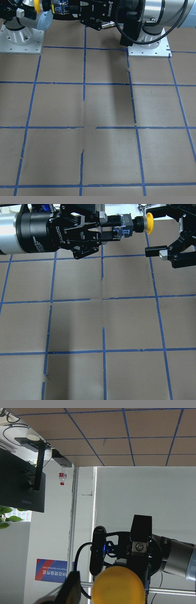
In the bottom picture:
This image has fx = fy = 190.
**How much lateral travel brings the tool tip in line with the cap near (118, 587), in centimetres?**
left: 1.6

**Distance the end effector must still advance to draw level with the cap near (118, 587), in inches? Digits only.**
0.3

